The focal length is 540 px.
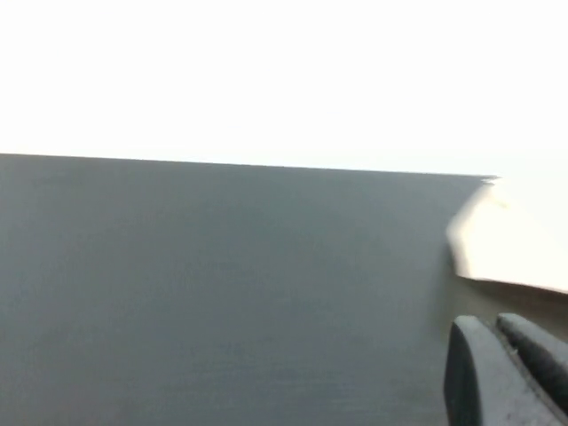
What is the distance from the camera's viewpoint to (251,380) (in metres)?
0.342

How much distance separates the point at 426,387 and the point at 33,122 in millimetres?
425

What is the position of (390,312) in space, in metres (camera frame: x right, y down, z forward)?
(0.087, 0.069, 0.425)

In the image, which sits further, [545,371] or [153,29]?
[153,29]

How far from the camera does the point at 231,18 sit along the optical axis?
0.493m

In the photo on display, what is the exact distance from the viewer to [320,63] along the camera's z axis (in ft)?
1.714

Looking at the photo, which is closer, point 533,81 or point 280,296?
point 280,296

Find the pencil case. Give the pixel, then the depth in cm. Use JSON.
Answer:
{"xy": [515, 240], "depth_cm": 48.7}

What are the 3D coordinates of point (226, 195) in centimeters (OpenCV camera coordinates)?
(-5.0, -2.7, 49.9)

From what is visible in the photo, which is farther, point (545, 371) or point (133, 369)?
point (133, 369)

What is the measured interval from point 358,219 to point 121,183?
0.727 ft

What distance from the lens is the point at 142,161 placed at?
0.507m

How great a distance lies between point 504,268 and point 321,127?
0.226 metres

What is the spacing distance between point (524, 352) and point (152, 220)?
38.2 centimetres

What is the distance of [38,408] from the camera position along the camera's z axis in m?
0.294

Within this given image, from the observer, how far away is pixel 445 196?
23.57 inches

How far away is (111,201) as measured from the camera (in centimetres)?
45.1

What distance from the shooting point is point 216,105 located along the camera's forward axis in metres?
0.539
